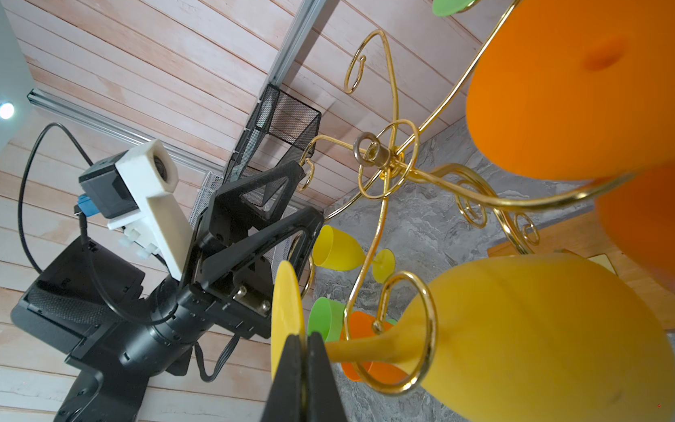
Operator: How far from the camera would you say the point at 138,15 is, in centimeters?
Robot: 47.5 centimeters
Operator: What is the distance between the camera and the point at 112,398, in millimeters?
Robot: 197 millimeters
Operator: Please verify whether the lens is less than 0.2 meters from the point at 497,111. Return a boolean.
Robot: True
